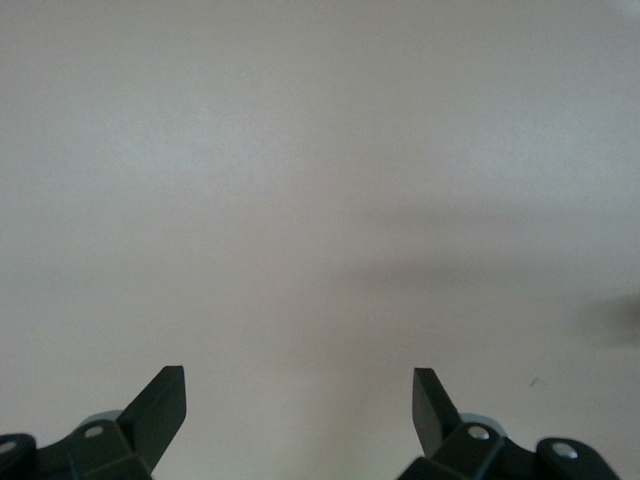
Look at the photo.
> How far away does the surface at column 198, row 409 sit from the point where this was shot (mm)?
Around 649 mm.
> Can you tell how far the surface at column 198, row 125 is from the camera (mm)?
Around 568 mm.
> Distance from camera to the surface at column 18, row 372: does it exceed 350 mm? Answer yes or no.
Yes.
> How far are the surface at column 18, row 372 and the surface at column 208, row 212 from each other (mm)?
Around 417 mm.
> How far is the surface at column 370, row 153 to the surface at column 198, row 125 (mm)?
Around 258 mm.
